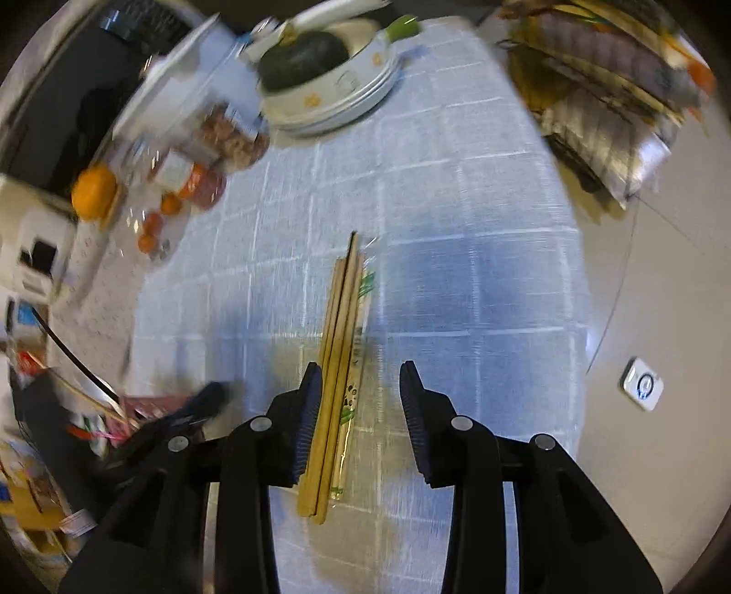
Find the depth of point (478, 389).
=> 6.8 inches
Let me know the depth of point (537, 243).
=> 6.8 inches
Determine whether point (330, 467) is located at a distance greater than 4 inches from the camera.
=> Yep
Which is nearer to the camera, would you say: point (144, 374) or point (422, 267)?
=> Point (422, 267)
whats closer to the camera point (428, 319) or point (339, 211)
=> Point (428, 319)
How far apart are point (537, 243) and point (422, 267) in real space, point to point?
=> 3.6 inches
